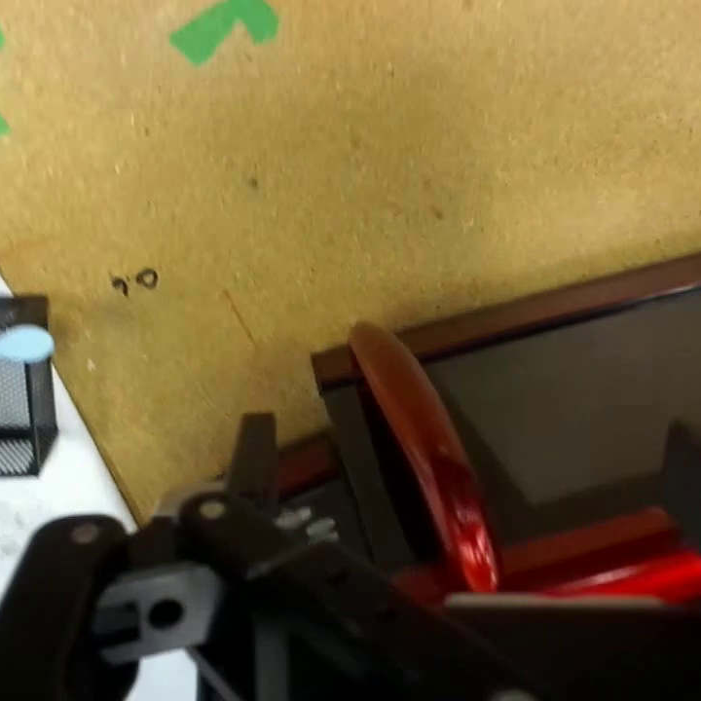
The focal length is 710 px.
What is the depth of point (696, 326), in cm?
42.0
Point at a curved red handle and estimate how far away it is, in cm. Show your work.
Pixel: (412, 407)
Opposite edges: (410, 464), (459, 441)
Size in the image = √((459 − 410)² + (464 − 441)²) = 54 px
Real size ≈ 2.3 cm
Depth = focal length × real size / size in the image = 710 × 2.3 / 54 = 30.2 cm
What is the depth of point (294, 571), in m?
0.092
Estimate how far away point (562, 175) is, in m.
0.487
